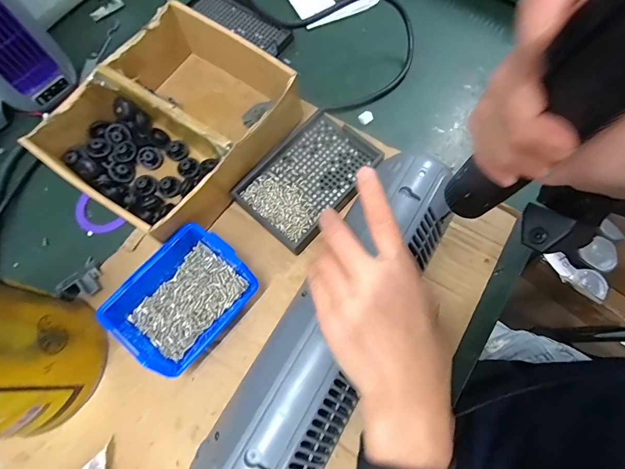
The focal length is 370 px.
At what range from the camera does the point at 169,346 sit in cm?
32.2

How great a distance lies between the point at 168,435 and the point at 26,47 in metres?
0.406

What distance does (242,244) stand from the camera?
14.68 inches

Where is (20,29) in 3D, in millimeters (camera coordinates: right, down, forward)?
(-287, -203, 375)

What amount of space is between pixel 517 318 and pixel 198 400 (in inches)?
24.05

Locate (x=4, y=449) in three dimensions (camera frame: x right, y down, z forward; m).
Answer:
(-0.252, 0.177, 0.313)

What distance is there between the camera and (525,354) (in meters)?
0.431

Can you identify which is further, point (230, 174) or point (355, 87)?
point (355, 87)

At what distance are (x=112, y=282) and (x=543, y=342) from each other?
49.9 cm

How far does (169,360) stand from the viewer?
31.7 centimetres

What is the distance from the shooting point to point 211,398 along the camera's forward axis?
323mm

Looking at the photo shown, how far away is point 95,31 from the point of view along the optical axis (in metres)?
0.482

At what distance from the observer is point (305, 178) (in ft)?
1.234

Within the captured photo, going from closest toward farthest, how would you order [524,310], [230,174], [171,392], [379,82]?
1. [171,392]
2. [230,174]
3. [379,82]
4. [524,310]

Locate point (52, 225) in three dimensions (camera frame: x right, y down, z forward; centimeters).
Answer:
(-28.5, -1.0, 41.6)

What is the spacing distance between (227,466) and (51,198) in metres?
0.364

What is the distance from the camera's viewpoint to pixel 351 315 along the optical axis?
9.04 inches

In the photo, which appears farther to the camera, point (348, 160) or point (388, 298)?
point (348, 160)

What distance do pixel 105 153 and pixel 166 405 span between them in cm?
25.5

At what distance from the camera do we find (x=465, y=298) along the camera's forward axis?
336 millimetres

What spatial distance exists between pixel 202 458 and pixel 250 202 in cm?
21.8

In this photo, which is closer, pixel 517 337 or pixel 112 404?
pixel 112 404

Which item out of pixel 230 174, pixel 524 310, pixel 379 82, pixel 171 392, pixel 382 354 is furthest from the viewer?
pixel 524 310
